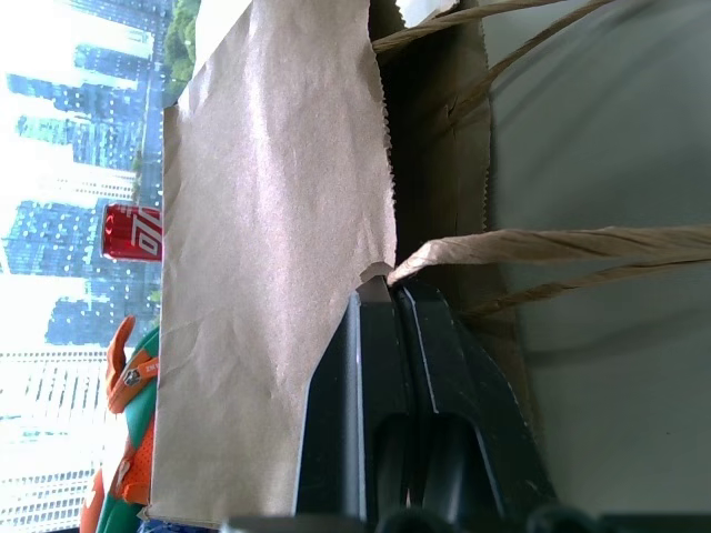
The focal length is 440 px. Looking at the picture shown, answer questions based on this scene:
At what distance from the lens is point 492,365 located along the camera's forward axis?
0.068 metres

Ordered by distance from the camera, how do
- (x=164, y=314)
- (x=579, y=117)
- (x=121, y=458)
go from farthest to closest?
1. (x=121, y=458)
2. (x=164, y=314)
3. (x=579, y=117)

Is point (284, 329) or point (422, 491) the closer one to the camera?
point (422, 491)

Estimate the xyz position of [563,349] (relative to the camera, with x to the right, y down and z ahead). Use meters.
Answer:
(0.051, 0.020, 0.107)

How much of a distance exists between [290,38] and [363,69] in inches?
1.59

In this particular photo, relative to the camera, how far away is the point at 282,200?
0.142 meters

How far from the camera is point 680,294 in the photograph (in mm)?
85

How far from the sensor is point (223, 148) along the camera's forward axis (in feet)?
0.593

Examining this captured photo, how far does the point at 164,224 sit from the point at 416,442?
0.175 metres

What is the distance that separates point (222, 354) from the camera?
15.0cm

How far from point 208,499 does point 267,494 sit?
0.085ft

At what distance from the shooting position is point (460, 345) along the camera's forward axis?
0.069 meters

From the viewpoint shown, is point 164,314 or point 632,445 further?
point 164,314

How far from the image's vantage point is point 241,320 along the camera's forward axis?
14.8cm

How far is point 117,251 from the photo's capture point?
407mm

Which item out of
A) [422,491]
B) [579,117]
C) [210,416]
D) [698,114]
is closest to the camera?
[422,491]

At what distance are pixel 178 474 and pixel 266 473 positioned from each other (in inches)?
1.55

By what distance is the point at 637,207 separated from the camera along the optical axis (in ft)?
0.313

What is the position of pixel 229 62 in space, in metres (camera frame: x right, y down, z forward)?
(-0.052, -0.085, 0.181)

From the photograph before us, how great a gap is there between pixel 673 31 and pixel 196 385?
16.6 cm

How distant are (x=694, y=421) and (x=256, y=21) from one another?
18.0 centimetres

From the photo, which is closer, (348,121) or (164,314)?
(348,121)

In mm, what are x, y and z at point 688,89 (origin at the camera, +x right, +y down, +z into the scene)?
(70, -38, 91)
